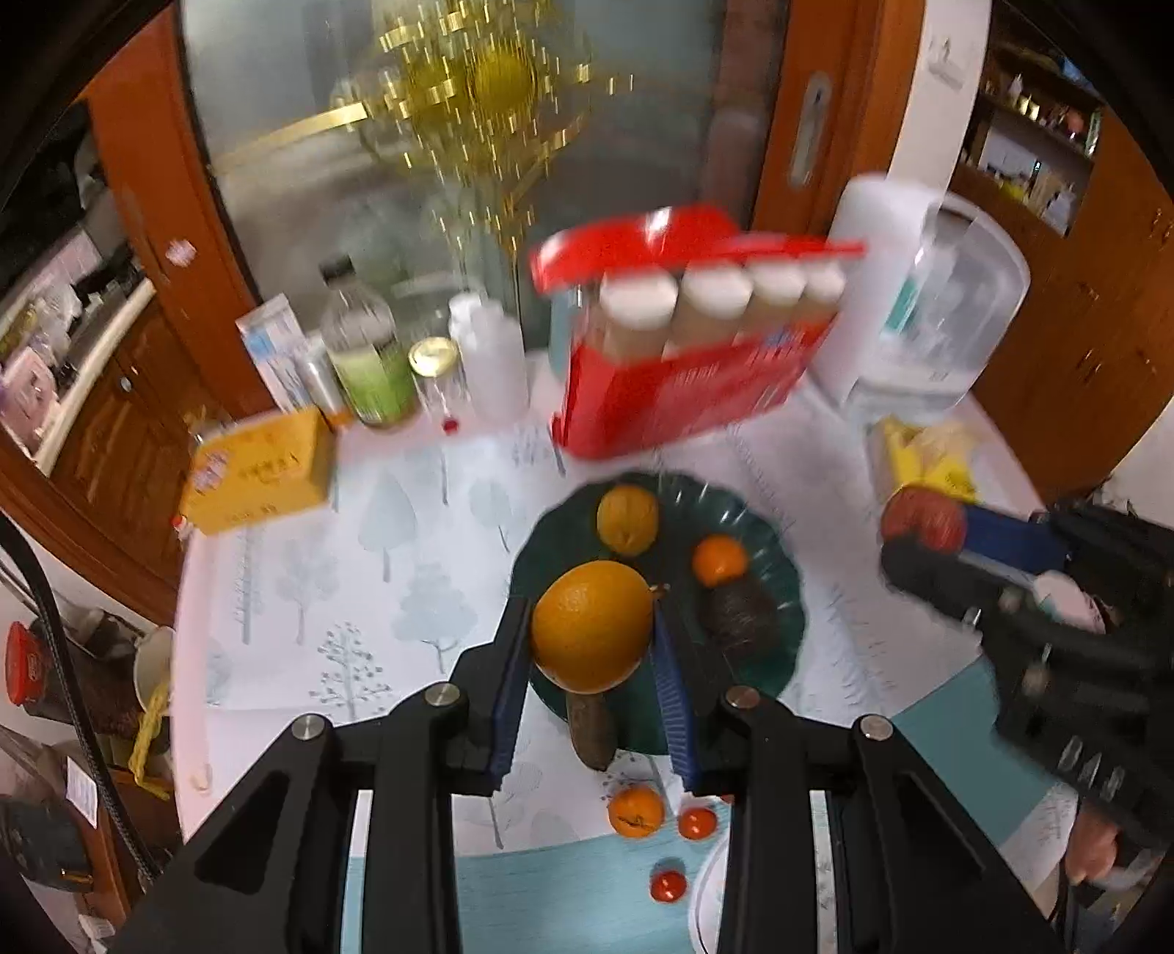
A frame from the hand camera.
**Question:** Let's figure out how wide the white squeeze bottle is.
**Answer:** Around 0.060 metres across.

**Question:** Find the depth of the dark green plate.
**Answer:** 0.395 metres.

